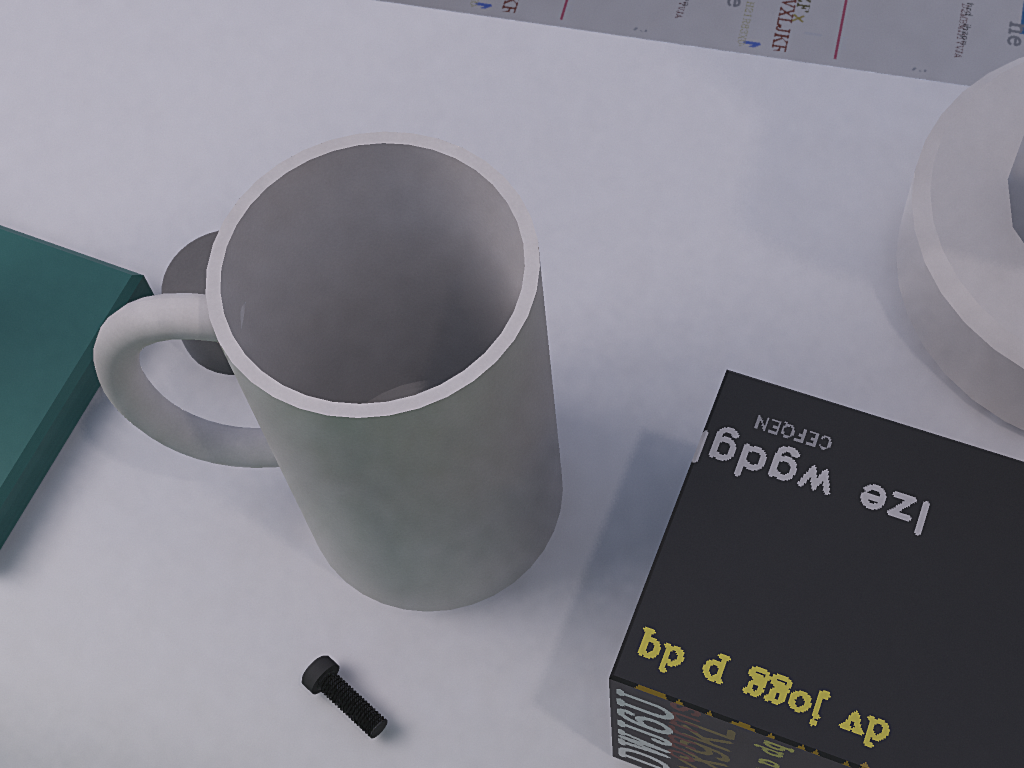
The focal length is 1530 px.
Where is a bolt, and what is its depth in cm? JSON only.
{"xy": [342, 695], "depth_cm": 37.1}
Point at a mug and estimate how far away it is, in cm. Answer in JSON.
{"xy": [374, 321], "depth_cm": 38.2}
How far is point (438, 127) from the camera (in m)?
0.459
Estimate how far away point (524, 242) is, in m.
0.307
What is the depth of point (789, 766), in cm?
31.5
